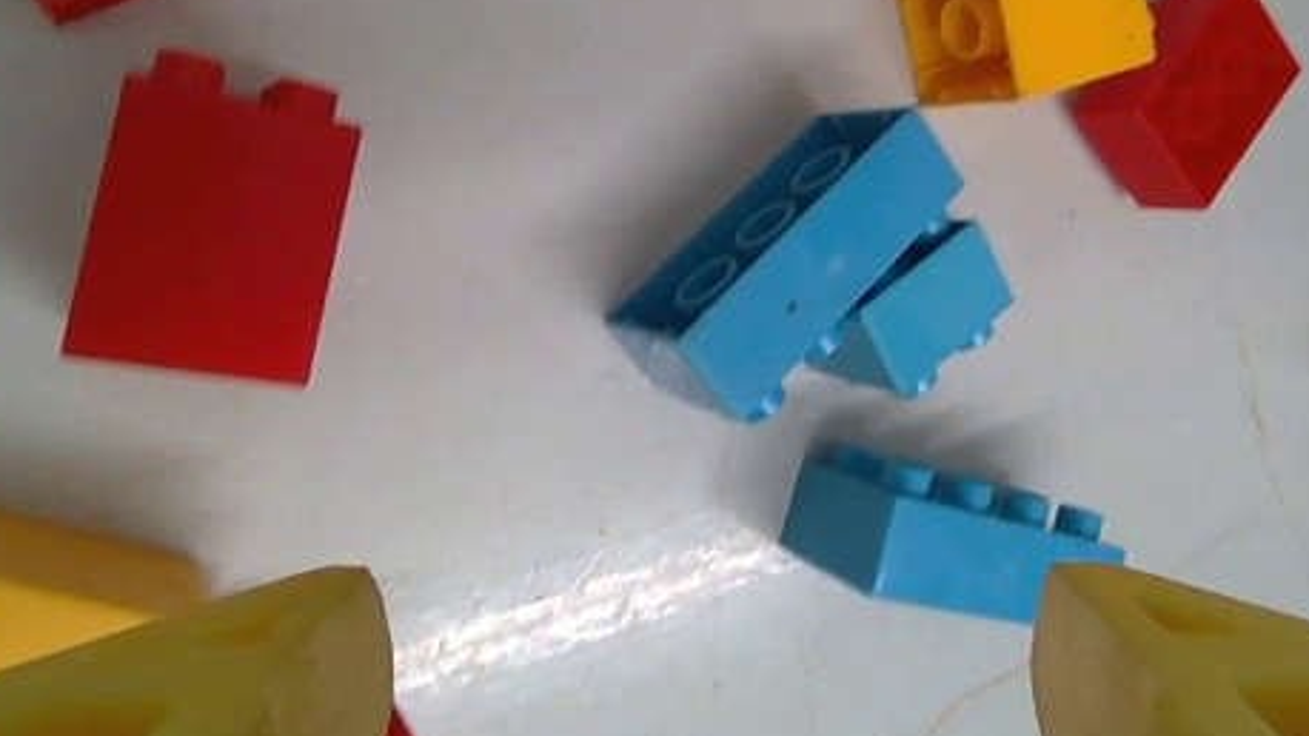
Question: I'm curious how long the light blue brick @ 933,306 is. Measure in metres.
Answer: about 0.035 m

